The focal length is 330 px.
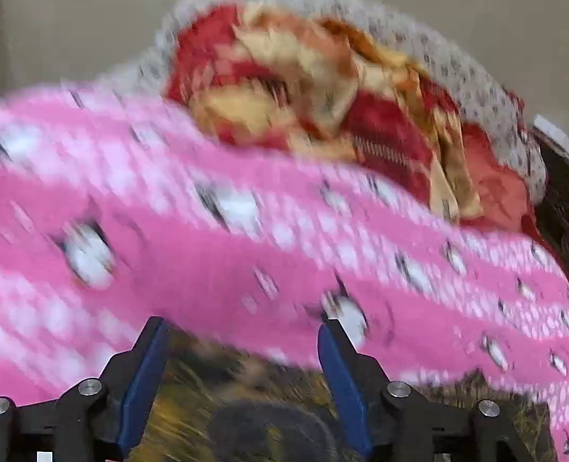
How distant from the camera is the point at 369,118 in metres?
0.647

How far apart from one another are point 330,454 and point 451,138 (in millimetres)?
770

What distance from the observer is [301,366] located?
215 millimetres

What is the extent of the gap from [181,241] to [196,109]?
0.788ft

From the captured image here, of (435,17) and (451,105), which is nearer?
(451,105)

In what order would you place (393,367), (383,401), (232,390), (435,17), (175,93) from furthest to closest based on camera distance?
(435,17) → (175,93) → (393,367) → (232,390) → (383,401)

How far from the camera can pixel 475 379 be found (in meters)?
0.238

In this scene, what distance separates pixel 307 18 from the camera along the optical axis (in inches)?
24.64

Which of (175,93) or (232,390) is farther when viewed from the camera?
(175,93)

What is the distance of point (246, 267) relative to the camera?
224 mm

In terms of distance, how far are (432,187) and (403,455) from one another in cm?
73.9

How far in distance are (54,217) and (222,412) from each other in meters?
0.175

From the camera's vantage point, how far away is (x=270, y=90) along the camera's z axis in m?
0.490

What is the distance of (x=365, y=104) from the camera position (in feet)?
2.100

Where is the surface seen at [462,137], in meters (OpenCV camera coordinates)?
(0.519, -0.271, 0.816)

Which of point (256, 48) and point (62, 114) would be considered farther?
point (256, 48)

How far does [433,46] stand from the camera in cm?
75.1

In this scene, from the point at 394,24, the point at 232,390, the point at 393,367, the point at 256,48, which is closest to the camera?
the point at 232,390

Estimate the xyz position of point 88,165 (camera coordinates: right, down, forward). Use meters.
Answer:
(-0.145, -0.051, 0.209)

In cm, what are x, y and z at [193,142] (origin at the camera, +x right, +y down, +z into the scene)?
(-8.9, -8.9, 30.8)

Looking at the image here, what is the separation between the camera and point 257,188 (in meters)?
0.284

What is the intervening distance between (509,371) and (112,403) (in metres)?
0.367

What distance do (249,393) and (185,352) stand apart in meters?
0.049
